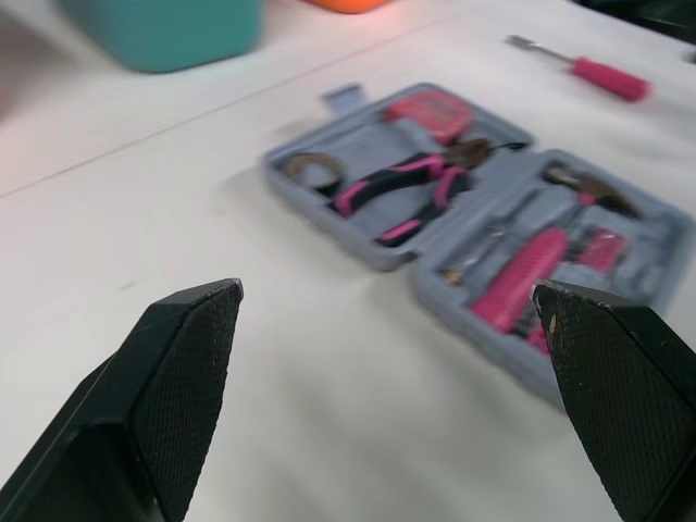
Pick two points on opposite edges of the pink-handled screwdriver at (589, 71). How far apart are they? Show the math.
True span ≈ 18.0 cm
Endpoints: (506, 39), (648, 94)
Apparent span = sqrt((648 - 506)^2 + (94 - 39)^2) = 152 px
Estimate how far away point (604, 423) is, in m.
0.076
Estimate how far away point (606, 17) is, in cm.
65.5
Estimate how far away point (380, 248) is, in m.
0.244
